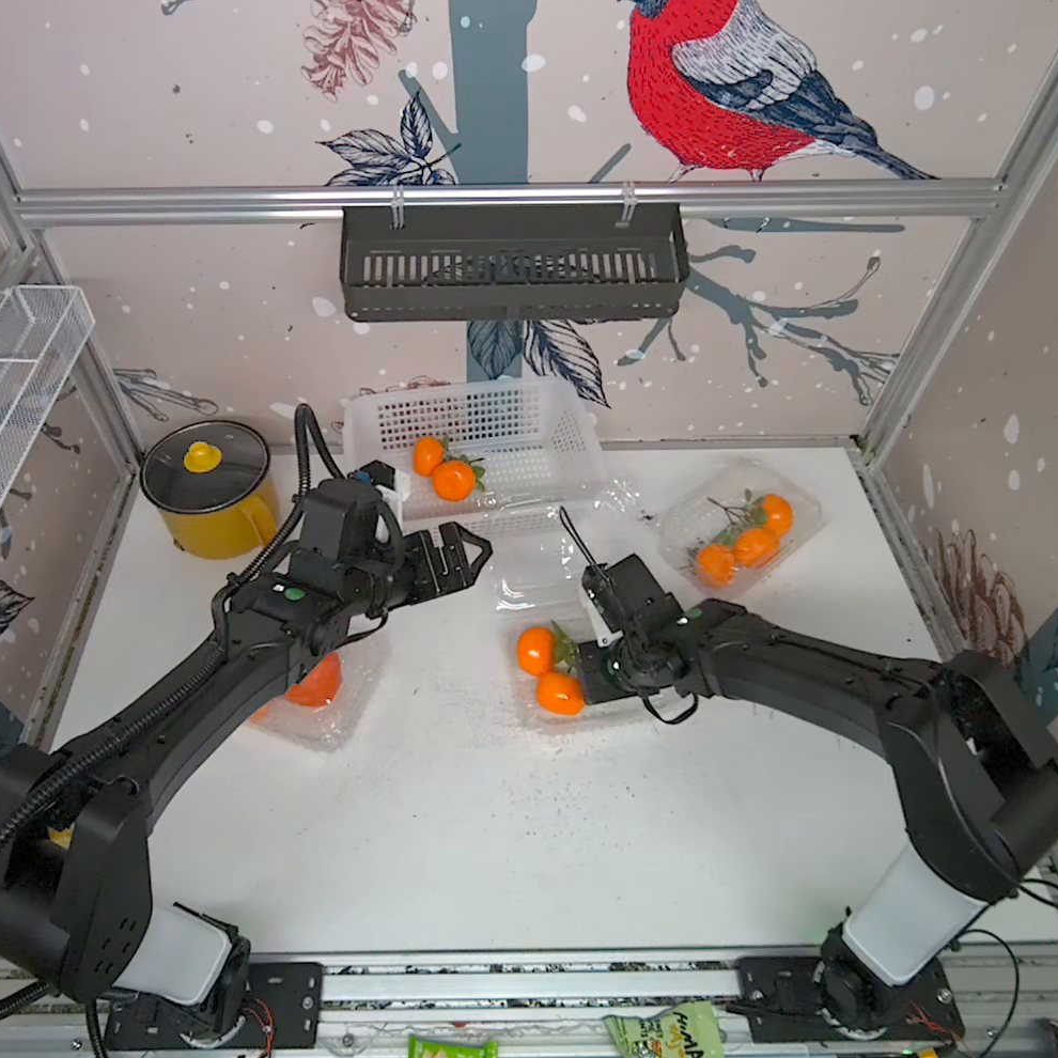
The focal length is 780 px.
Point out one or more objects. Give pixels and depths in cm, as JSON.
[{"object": "black hanging wire shelf", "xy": [398, 267], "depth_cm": 95.5}]
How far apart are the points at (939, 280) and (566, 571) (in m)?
0.638
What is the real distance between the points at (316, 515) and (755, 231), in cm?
72.1
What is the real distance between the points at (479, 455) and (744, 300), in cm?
44.3
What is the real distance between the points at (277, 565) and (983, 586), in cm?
89.9
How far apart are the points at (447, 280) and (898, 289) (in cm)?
62.1
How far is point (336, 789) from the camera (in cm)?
89.0
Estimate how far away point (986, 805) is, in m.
0.466
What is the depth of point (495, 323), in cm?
112.0
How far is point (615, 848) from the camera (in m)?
0.845
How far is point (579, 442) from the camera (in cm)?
112.7
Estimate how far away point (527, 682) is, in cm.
95.4
